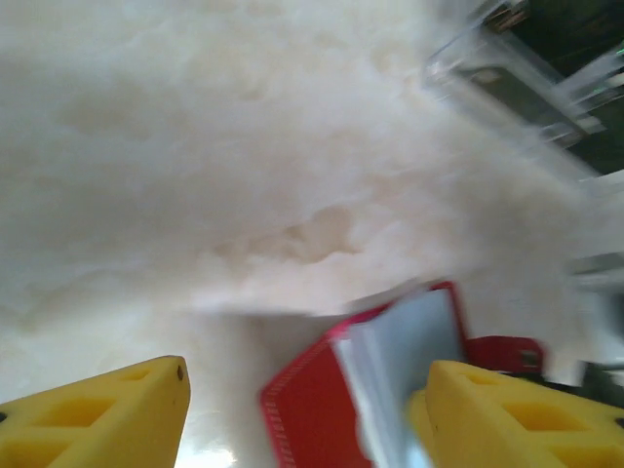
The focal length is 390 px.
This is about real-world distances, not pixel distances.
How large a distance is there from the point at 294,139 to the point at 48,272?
121 millimetres

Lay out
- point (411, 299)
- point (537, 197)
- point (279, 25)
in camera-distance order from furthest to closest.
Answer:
point (537, 197), point (411, 299), point (279, 25)

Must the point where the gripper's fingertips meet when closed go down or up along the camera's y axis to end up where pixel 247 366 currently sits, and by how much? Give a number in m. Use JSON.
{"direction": "down", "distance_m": 0.024}

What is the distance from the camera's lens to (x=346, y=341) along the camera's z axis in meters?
0.196

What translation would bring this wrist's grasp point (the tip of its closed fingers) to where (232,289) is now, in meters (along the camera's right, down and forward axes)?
(-0.034, -0.011, 0.080)

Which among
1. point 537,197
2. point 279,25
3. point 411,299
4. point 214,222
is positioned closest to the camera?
point 214,222

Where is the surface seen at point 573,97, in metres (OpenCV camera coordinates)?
(0.181, -0.094, 0.256)

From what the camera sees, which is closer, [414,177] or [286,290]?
[286,290]

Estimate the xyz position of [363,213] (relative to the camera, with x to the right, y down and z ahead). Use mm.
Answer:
(31, -13, 209)

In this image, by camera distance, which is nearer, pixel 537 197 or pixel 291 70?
pixel 291 70

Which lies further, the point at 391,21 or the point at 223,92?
the point at 391,21

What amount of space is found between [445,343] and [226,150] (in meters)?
0.163

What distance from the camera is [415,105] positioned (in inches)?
9.14

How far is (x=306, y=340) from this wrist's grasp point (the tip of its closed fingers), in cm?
9.6

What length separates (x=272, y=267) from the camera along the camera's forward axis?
0.183 meters

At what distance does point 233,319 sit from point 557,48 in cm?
24.7

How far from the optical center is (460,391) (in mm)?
76

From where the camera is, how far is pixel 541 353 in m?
0.205

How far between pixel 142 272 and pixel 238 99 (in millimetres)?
90

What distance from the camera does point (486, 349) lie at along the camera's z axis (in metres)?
0.229

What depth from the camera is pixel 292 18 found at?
7.75 inches

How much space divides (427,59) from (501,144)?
81 mm

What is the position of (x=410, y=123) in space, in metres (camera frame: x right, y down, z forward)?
(0.063, -0.068, 0.229)

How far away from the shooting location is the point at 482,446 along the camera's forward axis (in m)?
0.068

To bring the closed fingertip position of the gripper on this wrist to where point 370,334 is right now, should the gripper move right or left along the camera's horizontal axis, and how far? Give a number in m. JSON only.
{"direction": "right", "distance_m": 0.033}

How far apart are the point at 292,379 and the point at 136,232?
87 millimetres

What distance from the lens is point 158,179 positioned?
16.2cm
